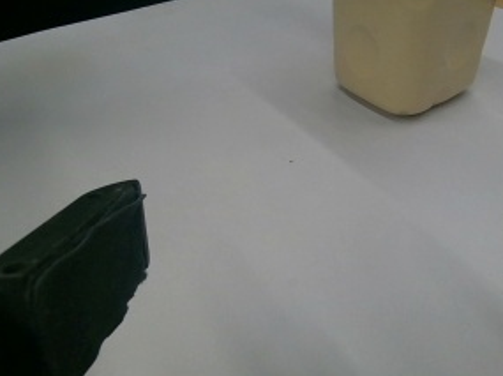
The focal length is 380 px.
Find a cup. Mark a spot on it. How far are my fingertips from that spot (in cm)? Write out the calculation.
Where the fingertips would meet: pixel (325, 197), depth ~ 11.2 cm
Cup: pixel (412, 27), depth ~ 21.2 cm
Ahead = object depth - fingertip depth = 21.2 - 11.2 = 10.0 cm
Right of the fingertips ~ 5.6 cm
Down from the fingertips ~ -8.7 cm
Distance = sqrt(ahead**2 + right**2 + down**2) = sqrt(10.0**2 + 5.6**2 + (-8.7)**2) = 14.4 cm
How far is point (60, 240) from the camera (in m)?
0.063
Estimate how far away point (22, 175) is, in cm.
24.3
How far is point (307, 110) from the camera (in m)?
0.276
